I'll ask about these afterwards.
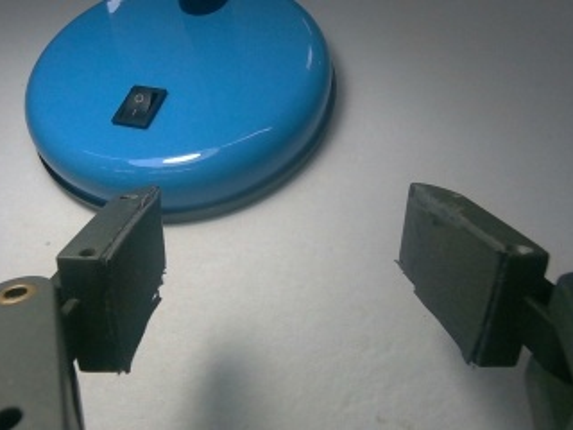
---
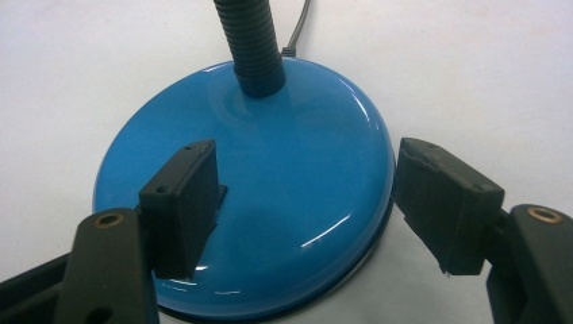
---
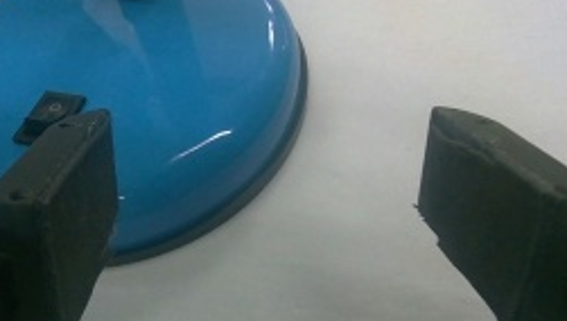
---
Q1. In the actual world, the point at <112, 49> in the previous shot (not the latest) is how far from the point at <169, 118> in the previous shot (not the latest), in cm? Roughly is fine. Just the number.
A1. 16

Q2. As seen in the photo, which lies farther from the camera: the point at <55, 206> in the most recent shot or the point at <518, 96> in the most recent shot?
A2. point at <518, 96> in the most recent shot

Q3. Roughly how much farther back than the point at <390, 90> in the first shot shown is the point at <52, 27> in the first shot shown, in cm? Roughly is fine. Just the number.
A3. 3

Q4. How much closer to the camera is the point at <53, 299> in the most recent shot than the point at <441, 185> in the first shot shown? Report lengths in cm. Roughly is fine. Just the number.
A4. 9

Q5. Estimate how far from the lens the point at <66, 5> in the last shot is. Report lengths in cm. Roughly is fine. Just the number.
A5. 18

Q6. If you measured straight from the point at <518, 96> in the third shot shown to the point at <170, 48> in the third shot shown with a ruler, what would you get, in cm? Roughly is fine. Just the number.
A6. 12

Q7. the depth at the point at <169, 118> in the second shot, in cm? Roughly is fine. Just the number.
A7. 15

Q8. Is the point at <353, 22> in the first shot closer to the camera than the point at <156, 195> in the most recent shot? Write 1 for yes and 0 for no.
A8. 0

